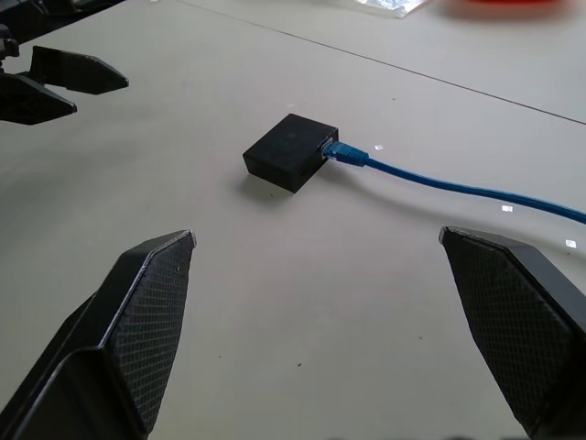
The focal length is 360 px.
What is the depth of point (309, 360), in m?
0.159
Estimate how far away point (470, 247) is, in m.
0.086
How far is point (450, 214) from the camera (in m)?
0.204
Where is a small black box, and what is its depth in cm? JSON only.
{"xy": [286, 158], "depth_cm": 24.8}
